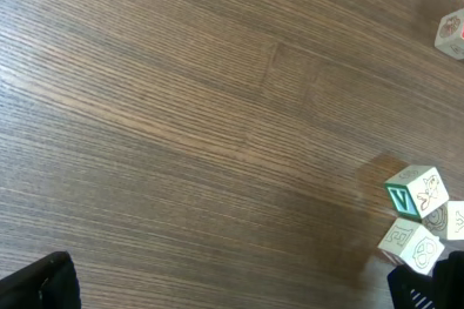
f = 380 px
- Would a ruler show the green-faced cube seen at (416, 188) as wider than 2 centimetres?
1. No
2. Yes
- 2. Yes
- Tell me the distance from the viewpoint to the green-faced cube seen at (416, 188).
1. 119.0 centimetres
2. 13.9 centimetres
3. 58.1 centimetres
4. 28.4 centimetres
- 4. 28.4 centimetres
